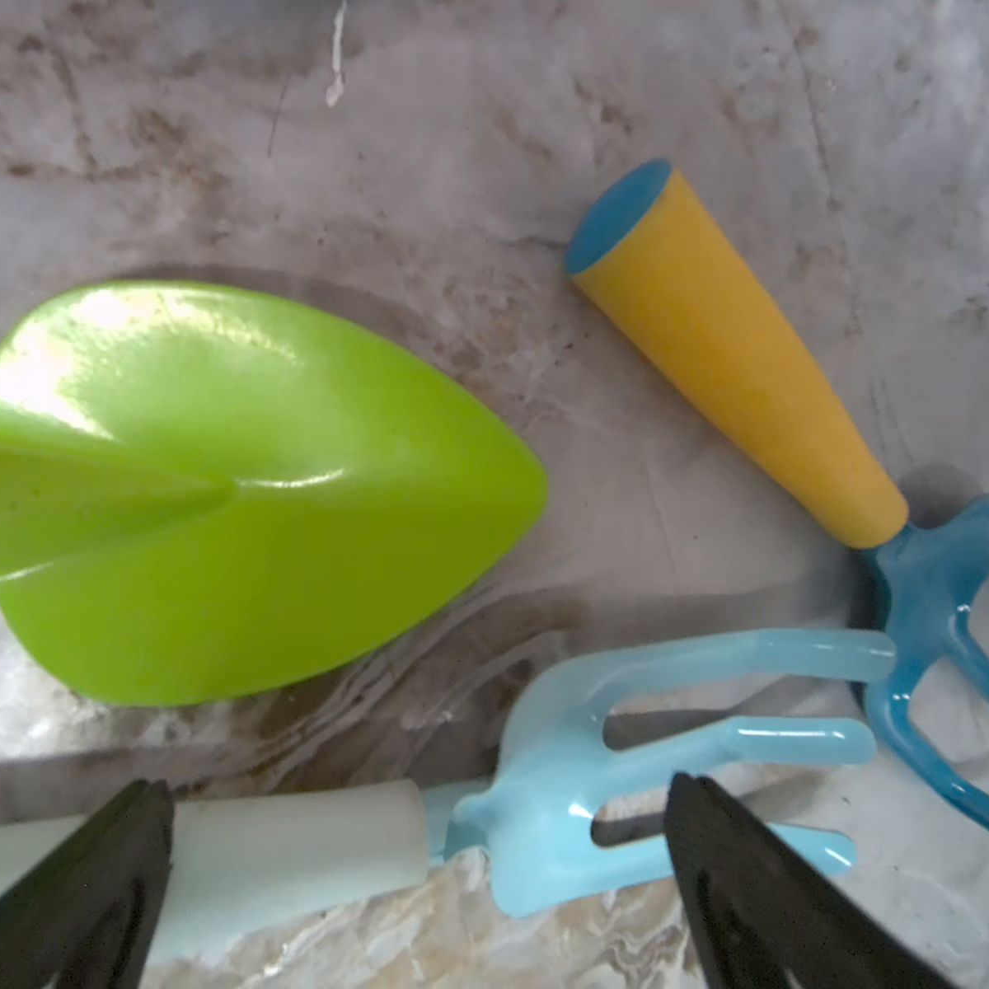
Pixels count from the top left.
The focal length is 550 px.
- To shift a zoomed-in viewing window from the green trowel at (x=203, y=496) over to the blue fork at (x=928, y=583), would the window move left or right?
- right
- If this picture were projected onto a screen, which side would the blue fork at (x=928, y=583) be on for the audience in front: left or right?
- right
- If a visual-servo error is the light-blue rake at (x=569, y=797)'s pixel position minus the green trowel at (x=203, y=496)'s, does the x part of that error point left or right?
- right
